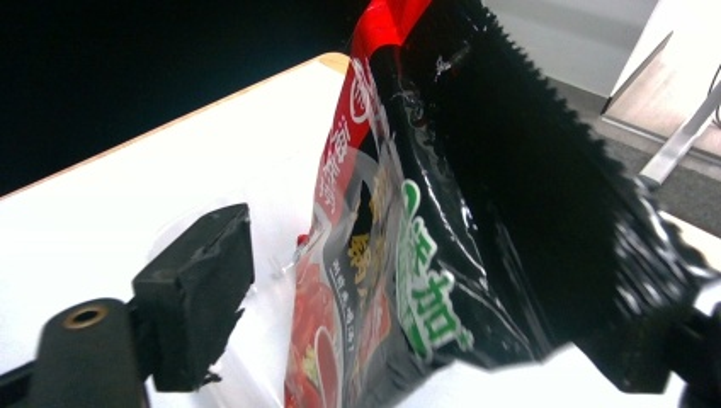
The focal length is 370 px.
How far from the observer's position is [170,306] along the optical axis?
6.8 centimetres

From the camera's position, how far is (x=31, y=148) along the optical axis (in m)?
0.47

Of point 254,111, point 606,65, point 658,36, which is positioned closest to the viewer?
point 254,111

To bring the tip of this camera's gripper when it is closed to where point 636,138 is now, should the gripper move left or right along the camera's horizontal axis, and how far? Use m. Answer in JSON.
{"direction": "right", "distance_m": 1.016}

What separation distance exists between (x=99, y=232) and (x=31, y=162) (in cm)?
25.8

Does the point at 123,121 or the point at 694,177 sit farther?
the point at 694,177

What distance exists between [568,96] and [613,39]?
25.0 centimetres

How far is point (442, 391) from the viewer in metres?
0.23

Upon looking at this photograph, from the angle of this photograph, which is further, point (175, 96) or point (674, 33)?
point (674, 33)

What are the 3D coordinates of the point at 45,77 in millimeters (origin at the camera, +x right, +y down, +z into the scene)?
(-396, -159, 462)

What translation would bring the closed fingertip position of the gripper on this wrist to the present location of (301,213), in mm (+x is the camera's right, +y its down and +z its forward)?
(-52, 1, 161)

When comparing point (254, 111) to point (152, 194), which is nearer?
point (152, 194)

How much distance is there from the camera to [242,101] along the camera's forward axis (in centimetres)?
46.0

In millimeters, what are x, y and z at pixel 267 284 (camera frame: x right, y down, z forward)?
(-70, 62, 280)

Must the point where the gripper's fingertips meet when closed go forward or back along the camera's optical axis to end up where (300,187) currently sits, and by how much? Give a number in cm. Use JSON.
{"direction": "forward", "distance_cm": 14.7}

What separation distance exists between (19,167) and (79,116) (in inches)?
3.69

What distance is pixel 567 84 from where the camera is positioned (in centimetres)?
148.3

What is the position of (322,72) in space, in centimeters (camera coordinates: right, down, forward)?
(-5.1, -17.8, 50.0)

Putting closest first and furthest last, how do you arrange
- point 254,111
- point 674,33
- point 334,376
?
point 334,376, point 254,111, point 674,33

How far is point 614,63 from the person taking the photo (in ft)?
4.40

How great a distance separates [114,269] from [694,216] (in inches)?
57.32

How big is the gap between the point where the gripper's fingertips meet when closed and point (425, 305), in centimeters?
5.2

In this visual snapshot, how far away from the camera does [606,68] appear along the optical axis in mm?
1369

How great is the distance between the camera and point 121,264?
0.983ft

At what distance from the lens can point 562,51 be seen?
1420 mm

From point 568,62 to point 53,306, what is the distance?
1678 millimetres

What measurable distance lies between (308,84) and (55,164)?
35.5 centimetres
